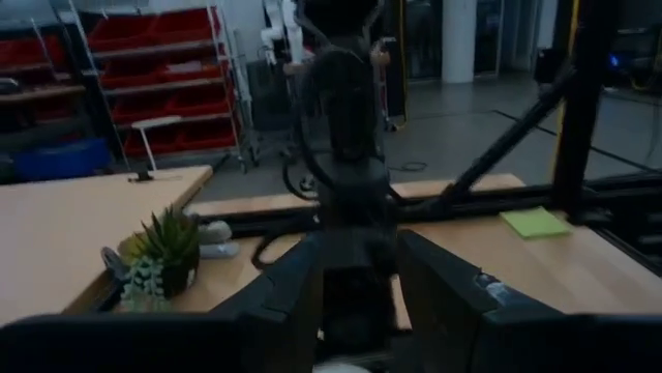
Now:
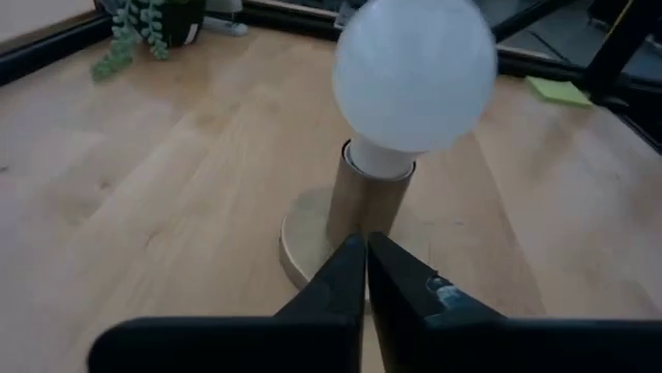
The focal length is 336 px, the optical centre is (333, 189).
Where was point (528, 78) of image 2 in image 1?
[501, 215]
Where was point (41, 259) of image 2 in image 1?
out of view
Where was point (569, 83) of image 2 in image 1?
[541, 208]
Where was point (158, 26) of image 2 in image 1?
[160, 289]
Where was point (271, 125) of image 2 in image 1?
out of view
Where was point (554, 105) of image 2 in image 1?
[536, 241]
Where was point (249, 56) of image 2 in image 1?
[245, 281]
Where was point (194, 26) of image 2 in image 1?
[192, 271]
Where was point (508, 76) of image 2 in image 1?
[483, 216]
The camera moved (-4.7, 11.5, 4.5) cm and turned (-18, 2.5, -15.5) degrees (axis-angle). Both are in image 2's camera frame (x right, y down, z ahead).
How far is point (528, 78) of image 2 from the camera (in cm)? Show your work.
Same point in image 1: (501, 215)
Lens distortion: small
With the camera's turn undone = (501, 215) rotated by (18, -2.5, 15.5) degrees = (485, 152)
Disparity in y = 152 − 78 = 74 px
Pixels from centre = 152 − 189 = -37 px
Depth = (focal length × move down − pixels from centre × move ahead) / disparity = (336 × 11.5 − (-37) × 4.5) / 74 = (3864 − (-166.5)) / 74 = 4030.5 / 74 = 54.5 cm
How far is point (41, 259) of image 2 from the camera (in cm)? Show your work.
Same point in image 1: out of view, so can't triangulate
Estimated depth ≈ 18.1 cm
